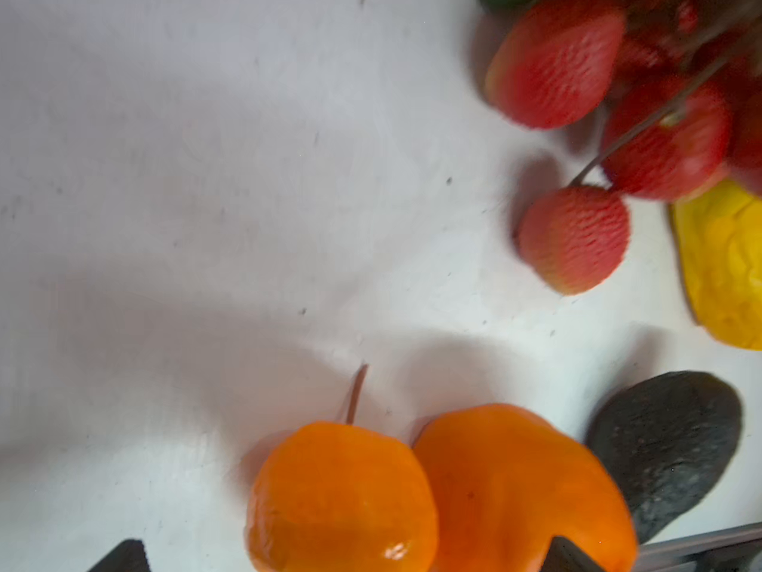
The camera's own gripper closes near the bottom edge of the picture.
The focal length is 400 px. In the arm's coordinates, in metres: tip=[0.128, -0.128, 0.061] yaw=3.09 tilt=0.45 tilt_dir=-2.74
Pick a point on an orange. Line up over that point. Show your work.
Orange: pixel (520, 484)
Spot straight below the gripper: (314, 532)
Gap right in the picture: about 0.064 m
Gap up in the picture: about 0.001 m
Picture right, in the arm's axes = (cos(yaw), sin(yaw)) = (cos(3.09), sin(3.09)) = (-0.999, 0.052)
Picture up, in the arm's axes = (-sin(yaw), cos(yaw)) = (-0.052, -0.999)
Move = gap right * picture right + gap up * picture up = 0.064 * (-0.999, 0.052) + 0.001 * (-0.052, -0.999) = (-0.064, 0.002) m
Goal = tip + move = (0.128, -0.128) + (-0.064, 0.002) = (0.064, -0.126) m
Distance to move = sqrt((-0.064)^2 + 0.002^2) = 0.064 m
Lined up before the move (within 0.02 m)? 0.064 >= 0.02, so no
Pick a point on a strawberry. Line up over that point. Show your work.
Strawberry: pixel (552, 66)
Spot straight below the gripper: (314, 532)
Gap right in the picture: about 0.080 m
Gap up in the picture: about 0.114 m
Picture right, in the arm's axes = (cos(yaw), sin(yaw)) = (cos(3.09), sin(3.09)) = (-0.999, 0.052)
Picture up, in the arm's axes = (-sin(yaw), cos(yaw)) = (-0.052, -0.999)
Move = gap right * picture right + gap up * picture up = 0.080 * (-0.999, 0.052) + 0.114 * (-0.052, -0.999) = (-0.086, -0.110) m
Goal = tip + move = (0.128, -0.128) + (-0.086, -0.110) = (0.042, -0.238) m
Distance to move = sqrt((-0.086)^2 + (-0.110)^2) = 0.140 m
Lined up before the move (within 0.02 m)? 0.140 >= 0.02, so no
